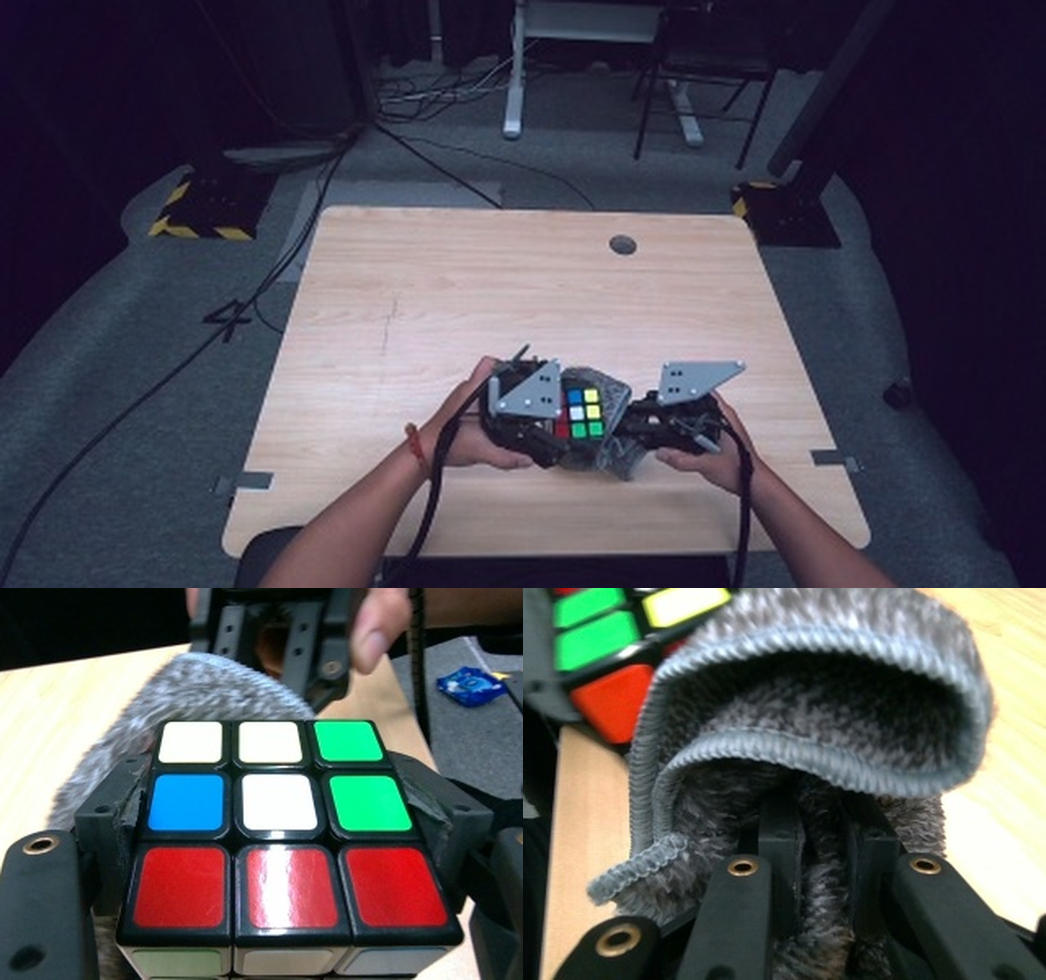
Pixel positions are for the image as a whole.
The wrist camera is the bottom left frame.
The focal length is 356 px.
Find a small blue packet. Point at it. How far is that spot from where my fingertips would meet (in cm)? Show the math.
Where the fingertips would meet: at (273, 790), depth ≈ 11.2 cm
Small blue packet: at (472, 685), depth ≈ 127.6 cm
Ahead = object depth − fingertip depth = 127.6 − 11.2 = 116.4 cm
Right of the fingertips ≈ 82.8 cm
Down from the fingertips ≈ -36.2 cm
Total distance = √(ahead² + right² + down²) = √(116.4² + 82.8² + (-36.2)²) = 147.4 cm
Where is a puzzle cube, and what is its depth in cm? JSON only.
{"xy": [288, 825], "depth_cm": 7.9}
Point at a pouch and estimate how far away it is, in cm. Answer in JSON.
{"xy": [165, 695], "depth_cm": 12.0}
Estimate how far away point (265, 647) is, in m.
0.172
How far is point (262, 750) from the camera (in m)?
0.094
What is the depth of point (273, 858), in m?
0.074
